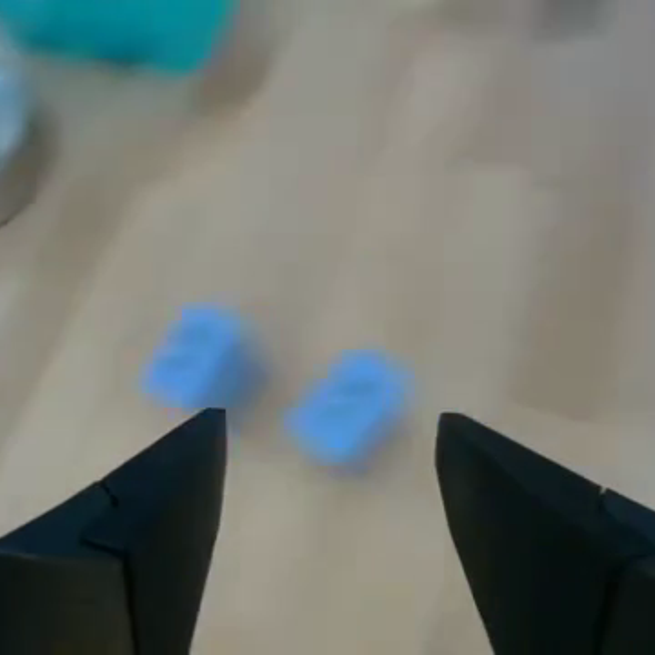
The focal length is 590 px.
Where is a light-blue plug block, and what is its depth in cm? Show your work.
Location: (202, 373)
Edge pixels: (182, 408), (239, 317)
Apparent size = sqrt((239 - 182)^2 + (408 - 317)^2) = 107 px
Actual size: about 4.7 cm
Distance from the camera = focal length * actual size / apparent size = 590 * 4.7 / 107 = 25.9 cm
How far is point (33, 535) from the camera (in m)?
0.061
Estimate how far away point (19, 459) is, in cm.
31.9
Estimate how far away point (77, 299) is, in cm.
35.1
